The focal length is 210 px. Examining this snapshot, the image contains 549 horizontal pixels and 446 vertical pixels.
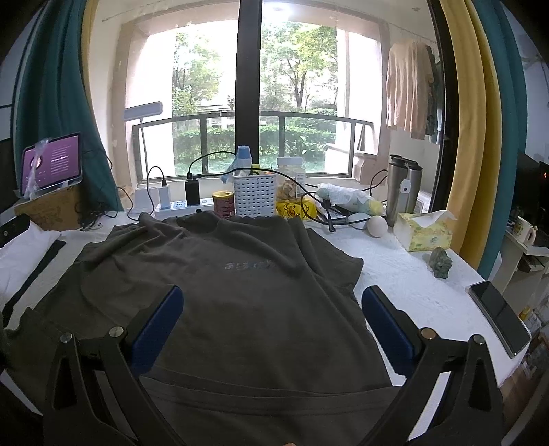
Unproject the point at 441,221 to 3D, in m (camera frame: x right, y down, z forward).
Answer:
(0.354, -0.011, 0.338)

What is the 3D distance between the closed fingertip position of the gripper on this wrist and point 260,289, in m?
0.165

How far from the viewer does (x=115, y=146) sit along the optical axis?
1.516 m

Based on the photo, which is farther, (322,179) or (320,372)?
(322,179)

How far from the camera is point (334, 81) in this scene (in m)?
1.776

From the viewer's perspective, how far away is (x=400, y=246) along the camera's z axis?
37.6 centimetres

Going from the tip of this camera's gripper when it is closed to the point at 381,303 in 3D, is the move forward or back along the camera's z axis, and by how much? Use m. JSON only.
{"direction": "back", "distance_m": 0.044}

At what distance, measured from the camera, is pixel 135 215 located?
0.524 m

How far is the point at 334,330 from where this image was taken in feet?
0.700

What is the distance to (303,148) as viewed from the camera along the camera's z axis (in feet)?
6.673

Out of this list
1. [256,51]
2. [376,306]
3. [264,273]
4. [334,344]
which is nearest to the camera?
[376,306]

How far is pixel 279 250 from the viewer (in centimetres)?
36.2

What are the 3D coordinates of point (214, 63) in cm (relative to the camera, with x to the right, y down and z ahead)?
(-57.0, -158.7, 153.6)

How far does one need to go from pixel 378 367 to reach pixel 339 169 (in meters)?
2.239

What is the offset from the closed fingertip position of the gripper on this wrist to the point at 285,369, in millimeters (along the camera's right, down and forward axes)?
(12, 103, 44)

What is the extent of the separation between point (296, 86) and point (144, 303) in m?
2.192

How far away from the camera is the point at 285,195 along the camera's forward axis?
0.514m

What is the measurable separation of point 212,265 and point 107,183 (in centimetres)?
50.8

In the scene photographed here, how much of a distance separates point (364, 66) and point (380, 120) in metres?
0.666

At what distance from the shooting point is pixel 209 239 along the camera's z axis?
415mm

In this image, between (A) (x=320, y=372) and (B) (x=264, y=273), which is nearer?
(A) (x=320, y=372)

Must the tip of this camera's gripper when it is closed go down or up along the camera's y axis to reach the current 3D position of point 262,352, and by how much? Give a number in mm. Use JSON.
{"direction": "down", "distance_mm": 94}

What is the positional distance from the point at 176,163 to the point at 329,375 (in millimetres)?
2181

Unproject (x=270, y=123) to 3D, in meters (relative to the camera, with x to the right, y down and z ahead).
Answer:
(-0.020, -0.989, 1.849)

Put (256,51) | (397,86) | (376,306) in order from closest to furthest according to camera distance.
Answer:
(376,306) → (256,51) → (397,86)

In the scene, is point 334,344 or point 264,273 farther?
point 264,273

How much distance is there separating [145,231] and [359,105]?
233.2 centimetres
